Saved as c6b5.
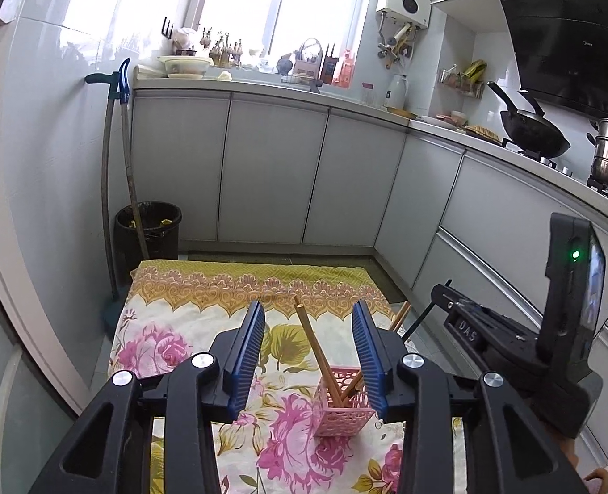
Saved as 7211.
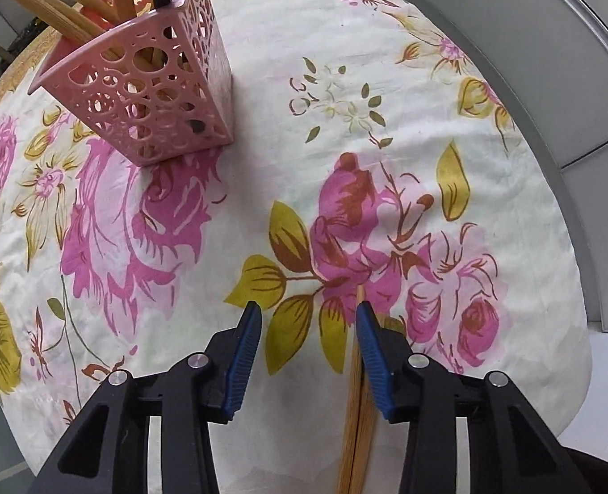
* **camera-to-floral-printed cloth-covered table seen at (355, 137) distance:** 15.3 centimeters
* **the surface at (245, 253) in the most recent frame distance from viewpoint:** 14.3 centimeters
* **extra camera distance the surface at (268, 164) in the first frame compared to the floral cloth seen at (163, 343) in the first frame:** 66.8 centimeters
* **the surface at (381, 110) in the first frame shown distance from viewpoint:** 106.8 centimeters
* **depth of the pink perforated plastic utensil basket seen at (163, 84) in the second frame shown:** 9.1 centimeters
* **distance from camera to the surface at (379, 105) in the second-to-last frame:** 151.6 centimeters
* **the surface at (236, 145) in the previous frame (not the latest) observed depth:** 101.9 centimeters
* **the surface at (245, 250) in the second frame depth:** 14.4 centimeters
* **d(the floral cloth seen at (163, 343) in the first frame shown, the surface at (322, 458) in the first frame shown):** 32.9 centimeters
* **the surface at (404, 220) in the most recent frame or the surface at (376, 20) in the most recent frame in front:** The surface at (404, 220) in the most recent frame
